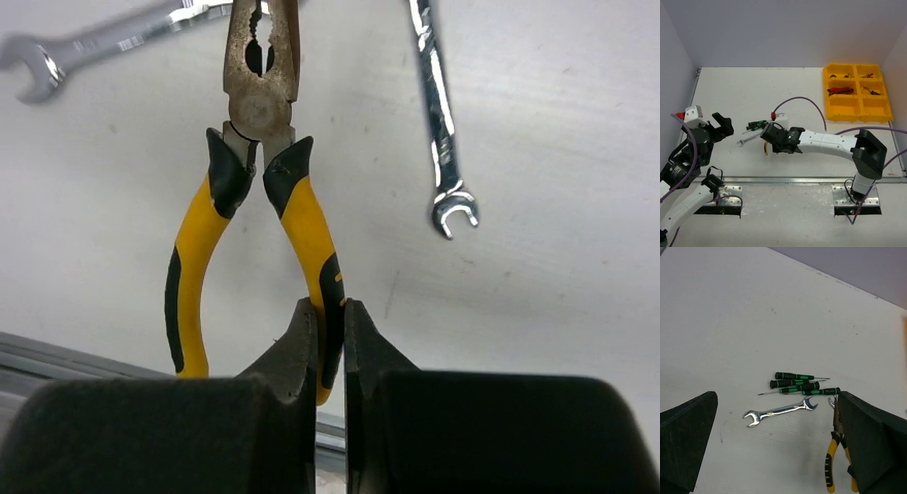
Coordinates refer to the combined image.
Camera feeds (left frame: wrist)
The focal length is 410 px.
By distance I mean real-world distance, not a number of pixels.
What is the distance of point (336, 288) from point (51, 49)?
0.694 feet

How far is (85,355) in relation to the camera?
0.259 metres

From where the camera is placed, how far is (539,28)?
0.189 metres

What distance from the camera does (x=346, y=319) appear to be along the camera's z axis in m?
0.124

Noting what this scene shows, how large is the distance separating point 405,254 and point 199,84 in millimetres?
141

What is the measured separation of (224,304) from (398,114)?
0.145 metres

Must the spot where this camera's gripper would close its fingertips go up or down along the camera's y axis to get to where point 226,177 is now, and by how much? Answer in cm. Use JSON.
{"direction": "up", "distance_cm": 4.2}

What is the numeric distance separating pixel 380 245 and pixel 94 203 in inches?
6.57

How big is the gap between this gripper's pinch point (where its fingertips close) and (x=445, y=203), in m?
0.099

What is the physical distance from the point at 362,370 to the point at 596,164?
184mm

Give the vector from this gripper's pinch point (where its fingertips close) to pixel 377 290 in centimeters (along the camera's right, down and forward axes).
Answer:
(2.5, 0.0, 7.9)

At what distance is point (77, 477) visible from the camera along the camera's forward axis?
0.030m

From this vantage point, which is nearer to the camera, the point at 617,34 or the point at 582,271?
the point at 617,34

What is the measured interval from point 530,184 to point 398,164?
68 millimetres

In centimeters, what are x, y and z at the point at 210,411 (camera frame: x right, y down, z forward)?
(-1.0, 1.3, 3.3)

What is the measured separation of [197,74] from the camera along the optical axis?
0.210 meters

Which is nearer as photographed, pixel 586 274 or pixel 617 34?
pixel 617 34

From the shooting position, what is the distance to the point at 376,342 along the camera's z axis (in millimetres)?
103

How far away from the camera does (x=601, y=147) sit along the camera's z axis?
19.8cm

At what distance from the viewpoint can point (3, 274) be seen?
251 millimetres

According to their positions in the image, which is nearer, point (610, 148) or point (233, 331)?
point (610, 148)

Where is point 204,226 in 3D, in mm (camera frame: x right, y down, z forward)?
(-36, -6, 110)

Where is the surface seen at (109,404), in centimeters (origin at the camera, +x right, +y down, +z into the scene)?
(-1.9, 1.3, 3.4)

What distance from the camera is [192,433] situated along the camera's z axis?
0.032 metres

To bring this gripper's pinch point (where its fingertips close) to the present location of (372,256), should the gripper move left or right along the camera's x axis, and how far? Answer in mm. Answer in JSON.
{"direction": "right", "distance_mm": 22}
